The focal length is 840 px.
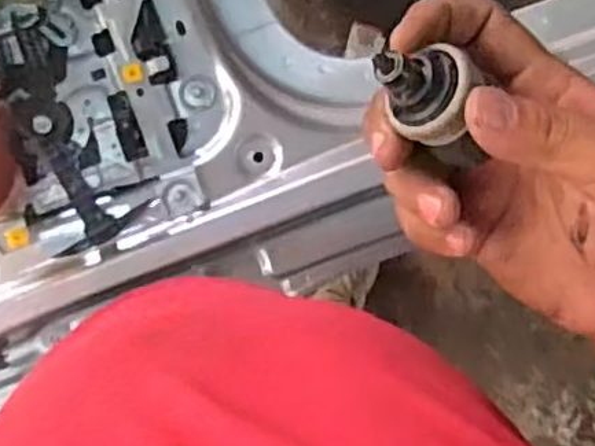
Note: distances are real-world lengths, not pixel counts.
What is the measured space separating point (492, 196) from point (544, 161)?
57mm

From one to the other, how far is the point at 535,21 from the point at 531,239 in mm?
363

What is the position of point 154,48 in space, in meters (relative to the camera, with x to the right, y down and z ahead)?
(-0.104, -0.129, 0.619)

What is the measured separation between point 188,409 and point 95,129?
0.327 metres

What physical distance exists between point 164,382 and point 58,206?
28.6cm

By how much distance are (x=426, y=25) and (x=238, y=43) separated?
35.8 centimetres

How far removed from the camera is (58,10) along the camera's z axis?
609 mm

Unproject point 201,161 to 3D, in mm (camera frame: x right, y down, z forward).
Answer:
(-69, -46, 617)

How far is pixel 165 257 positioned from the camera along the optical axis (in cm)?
62.6

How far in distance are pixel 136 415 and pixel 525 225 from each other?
0.171 meters

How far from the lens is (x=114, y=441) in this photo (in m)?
0.329

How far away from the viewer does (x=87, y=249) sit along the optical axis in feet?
1.970

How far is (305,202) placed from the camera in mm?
650

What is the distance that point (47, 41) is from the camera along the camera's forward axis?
0.607m

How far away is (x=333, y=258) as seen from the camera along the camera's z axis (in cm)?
68.8

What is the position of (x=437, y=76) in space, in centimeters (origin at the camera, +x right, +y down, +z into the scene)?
(5.0, -5.3, 29.4)

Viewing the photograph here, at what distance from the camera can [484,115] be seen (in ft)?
0.933

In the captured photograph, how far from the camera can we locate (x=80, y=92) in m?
0.613
